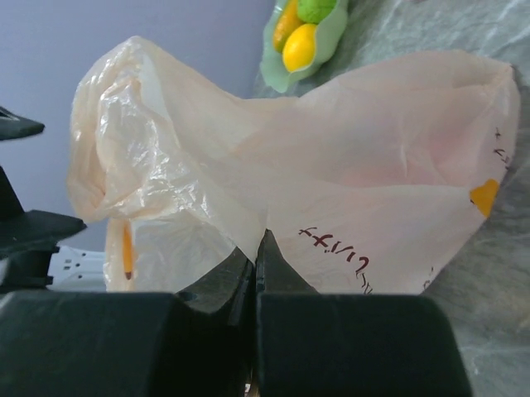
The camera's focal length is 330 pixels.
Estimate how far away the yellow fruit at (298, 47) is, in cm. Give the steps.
Real size ≈ 6.4 cm
Edge pixels: (297, 68), (300, 25)
Size in the image = √((300 − 297)² + (68 − 25)²) = 43 px
Distance = focal length × real size / size in the image = 330 × 6.4 / 43 = 49.1 cm
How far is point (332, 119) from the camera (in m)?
0.224
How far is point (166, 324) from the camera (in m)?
0.033
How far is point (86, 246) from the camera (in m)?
0.747
